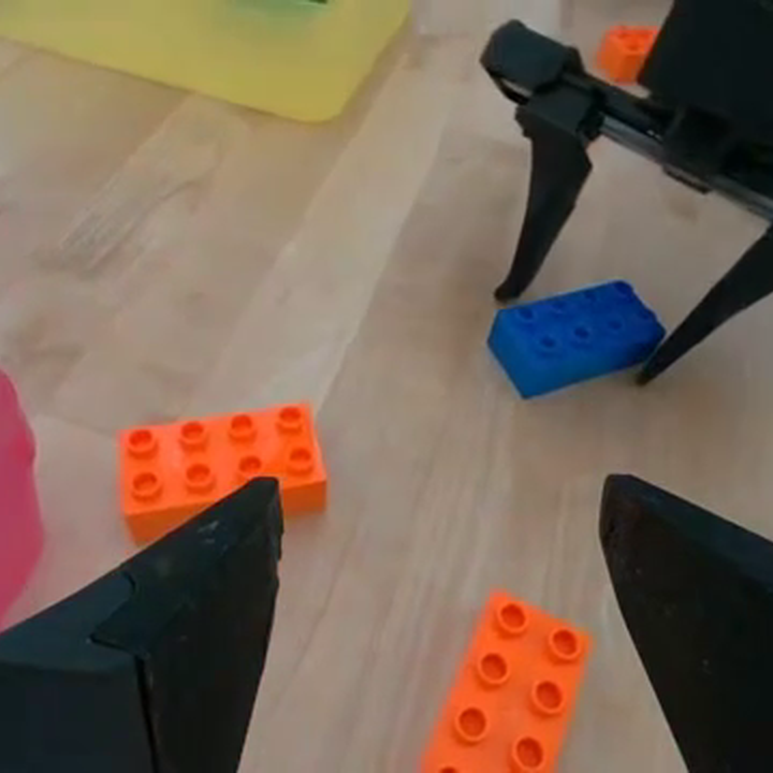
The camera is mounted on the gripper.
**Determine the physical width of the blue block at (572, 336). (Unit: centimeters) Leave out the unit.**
3.6

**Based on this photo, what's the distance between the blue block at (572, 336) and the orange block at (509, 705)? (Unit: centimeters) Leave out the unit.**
14.2

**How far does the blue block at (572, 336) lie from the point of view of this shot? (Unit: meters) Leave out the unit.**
0.272

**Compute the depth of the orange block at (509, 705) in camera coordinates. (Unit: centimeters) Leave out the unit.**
18.8

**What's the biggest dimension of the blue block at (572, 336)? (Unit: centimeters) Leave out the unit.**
6.7

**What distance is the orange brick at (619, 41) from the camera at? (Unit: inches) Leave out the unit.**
17.3

